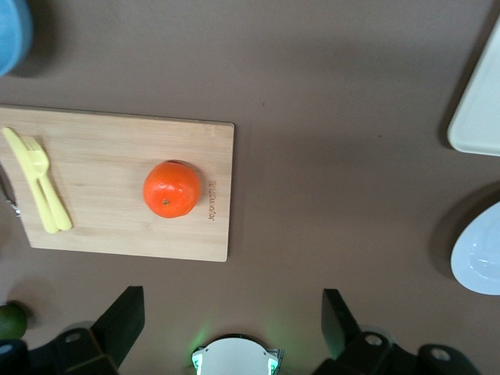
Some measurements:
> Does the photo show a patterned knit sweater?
no
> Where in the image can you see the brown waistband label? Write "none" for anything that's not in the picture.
none
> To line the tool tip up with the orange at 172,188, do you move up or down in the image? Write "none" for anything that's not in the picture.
up
